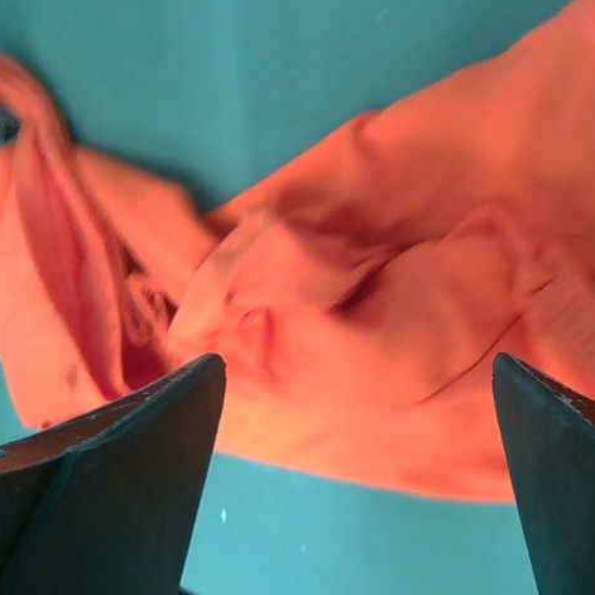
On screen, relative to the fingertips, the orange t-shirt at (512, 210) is higher.
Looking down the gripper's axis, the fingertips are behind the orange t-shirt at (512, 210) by 4.6 cm.
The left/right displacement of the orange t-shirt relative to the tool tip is 5.1 cm to the right.
